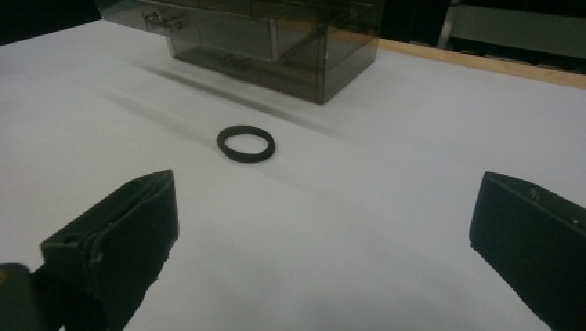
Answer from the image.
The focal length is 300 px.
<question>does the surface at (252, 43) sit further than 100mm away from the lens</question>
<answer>yes</answer>
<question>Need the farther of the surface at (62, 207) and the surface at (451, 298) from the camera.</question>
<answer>surface at (62, 207)</answer>
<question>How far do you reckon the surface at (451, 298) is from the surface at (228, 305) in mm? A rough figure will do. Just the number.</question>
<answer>118</answer>
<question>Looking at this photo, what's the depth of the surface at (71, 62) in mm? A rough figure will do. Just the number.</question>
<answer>399</answer>
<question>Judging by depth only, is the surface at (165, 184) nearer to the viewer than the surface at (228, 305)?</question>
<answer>yes</answer>
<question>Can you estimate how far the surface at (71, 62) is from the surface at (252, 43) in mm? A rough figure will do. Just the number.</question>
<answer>328</answer>
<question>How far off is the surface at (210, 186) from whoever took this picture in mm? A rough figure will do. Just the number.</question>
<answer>224</answer>
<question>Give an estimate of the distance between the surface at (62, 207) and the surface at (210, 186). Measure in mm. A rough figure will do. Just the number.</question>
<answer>103</answer>
